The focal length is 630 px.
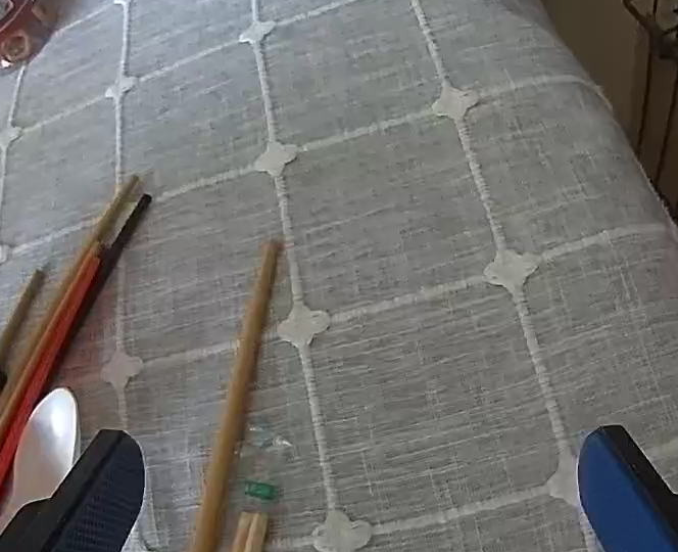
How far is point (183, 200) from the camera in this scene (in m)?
0.246

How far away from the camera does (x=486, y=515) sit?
0.169 metres

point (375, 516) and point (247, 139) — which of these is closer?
point (375, 516)

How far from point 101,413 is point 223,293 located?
64mm

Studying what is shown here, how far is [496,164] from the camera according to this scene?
21.3 centimetres

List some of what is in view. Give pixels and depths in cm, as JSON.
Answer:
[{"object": "long chopstick", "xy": [223, 438], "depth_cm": 19.8}]

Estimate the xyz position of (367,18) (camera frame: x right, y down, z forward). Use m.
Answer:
(0.011, -0.110, 0.255)

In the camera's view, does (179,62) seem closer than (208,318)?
No

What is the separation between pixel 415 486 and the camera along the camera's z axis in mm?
179

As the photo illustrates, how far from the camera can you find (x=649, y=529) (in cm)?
7.9

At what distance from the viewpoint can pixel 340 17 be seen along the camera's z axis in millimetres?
259

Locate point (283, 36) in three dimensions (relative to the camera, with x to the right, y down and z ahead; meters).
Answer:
(-0.025, -0.106, 0.265)

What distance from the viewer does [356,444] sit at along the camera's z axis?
18.9 cm

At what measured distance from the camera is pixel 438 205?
214mm

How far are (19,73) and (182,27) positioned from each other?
0.359 ft

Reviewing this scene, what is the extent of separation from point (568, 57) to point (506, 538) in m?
0.180

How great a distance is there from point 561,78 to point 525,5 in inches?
1.78

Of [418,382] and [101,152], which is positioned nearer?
[418,382]
